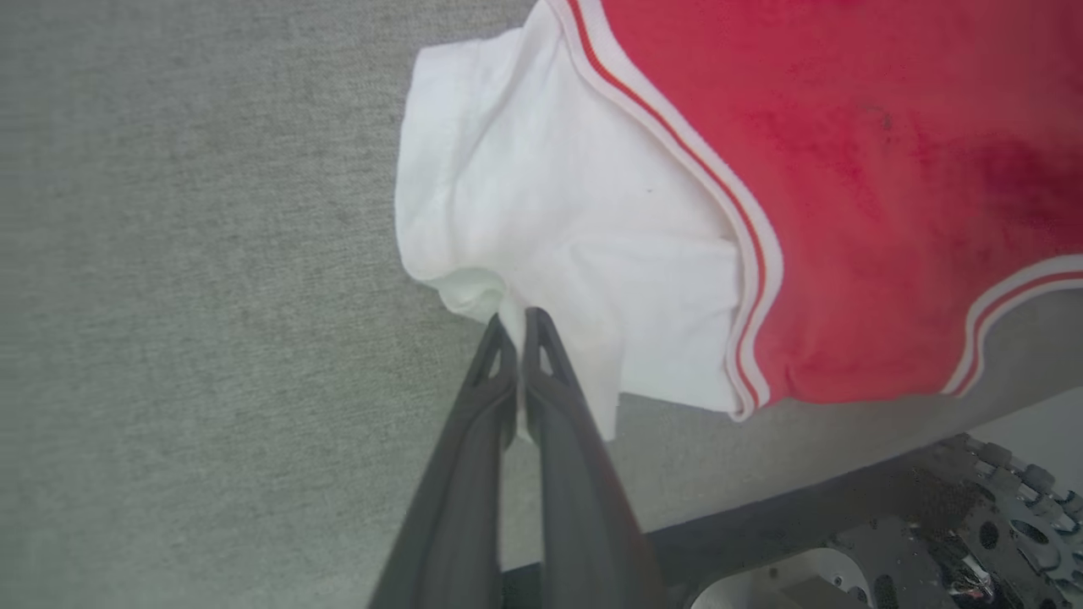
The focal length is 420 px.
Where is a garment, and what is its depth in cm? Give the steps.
Location: (558, 218)
Opposite edges: (415, 66), (710, 408)
Size in the image = √((710 − 415)² + (408 − 66)²) = 452 px
Actual size ≈ 14.8 cm
Depth = focal length × actual size / size in the image = 420 × 14.8 / 452 = 13.8 cm
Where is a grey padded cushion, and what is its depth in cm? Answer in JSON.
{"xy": [234, 364], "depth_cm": 12.1}
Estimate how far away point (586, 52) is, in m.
0.132
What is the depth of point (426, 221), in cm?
12.8
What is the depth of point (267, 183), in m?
0.123
